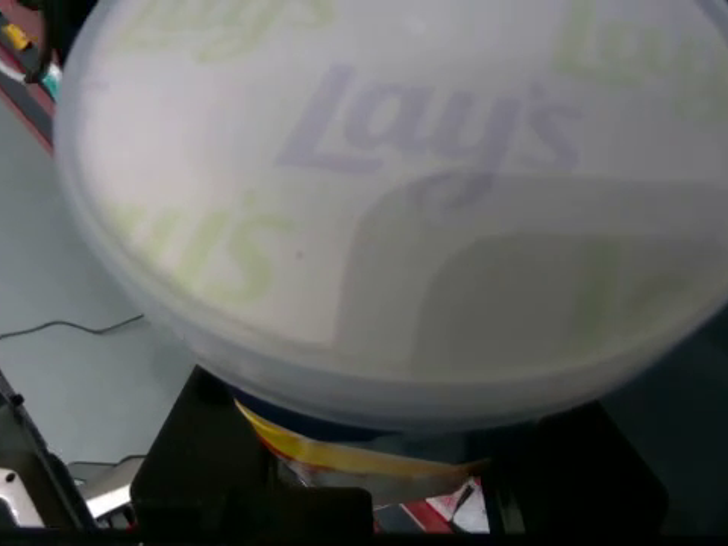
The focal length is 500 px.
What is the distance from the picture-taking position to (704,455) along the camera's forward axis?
0.288 meters

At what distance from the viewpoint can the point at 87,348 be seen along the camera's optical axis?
4.112ft

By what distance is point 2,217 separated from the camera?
141.1 cm

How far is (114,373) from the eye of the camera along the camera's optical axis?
1.226m

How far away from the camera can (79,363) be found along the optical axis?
1.238 m

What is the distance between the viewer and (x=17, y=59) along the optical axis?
104.3 cm

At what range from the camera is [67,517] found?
0.351 metres

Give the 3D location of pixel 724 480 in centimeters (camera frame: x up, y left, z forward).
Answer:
(-11.2, -19.3, 28.4)

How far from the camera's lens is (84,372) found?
4.025ft

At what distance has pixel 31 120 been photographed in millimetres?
1475

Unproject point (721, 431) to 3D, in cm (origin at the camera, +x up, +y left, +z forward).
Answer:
(-8.8, -19.7, 29.2)

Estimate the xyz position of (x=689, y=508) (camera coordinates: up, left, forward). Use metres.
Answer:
(-0.125, -0.171, 0.277)
